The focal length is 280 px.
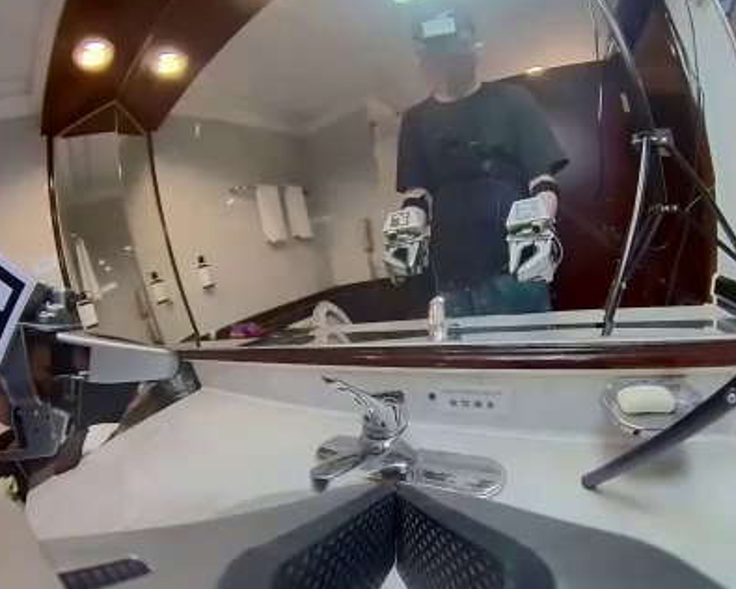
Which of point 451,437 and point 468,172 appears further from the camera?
point 468,172

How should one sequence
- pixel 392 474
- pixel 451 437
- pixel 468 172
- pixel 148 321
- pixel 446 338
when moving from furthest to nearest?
1. pixel 148 321
2. pixel 468 172
3. pixel 446 338
4. pixel 451 437
5. pixel 392 474

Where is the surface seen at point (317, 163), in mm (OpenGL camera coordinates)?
(-381, 980, -2056)

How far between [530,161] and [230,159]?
1626 millimetres

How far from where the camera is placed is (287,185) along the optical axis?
1882mm

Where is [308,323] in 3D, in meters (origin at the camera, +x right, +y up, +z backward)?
(-0.370, -0.173, -1.730)

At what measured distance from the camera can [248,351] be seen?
0.611m

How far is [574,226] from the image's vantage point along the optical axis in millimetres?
1085

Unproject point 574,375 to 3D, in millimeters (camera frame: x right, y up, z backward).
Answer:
(233, -86, -259)

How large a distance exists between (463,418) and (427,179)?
0.751m

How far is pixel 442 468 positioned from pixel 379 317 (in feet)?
5.924

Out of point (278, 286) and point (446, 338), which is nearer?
point (446, 338)

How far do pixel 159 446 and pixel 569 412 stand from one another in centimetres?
78.1

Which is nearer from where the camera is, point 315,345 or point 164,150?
point 315,345

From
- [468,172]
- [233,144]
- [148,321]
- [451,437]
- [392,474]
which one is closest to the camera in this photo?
[392,474]

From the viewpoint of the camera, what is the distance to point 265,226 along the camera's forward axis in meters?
1.719

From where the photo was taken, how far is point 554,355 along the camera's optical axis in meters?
0.272

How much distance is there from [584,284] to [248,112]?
7.108 feet

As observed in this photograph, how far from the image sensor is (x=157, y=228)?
4.115 feet

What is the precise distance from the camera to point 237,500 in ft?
1.030

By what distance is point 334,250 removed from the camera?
2126mm

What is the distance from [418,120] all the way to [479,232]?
41.9 cm

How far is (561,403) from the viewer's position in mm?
272
